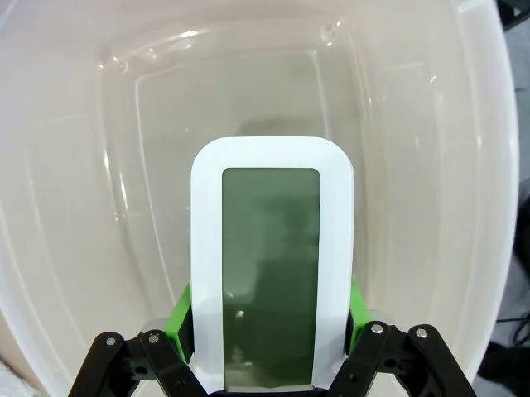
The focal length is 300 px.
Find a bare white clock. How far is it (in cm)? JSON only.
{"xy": [272, 265], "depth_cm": 11.0}
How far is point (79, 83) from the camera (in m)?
0.161
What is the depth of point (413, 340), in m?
0.087
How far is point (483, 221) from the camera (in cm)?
9.3
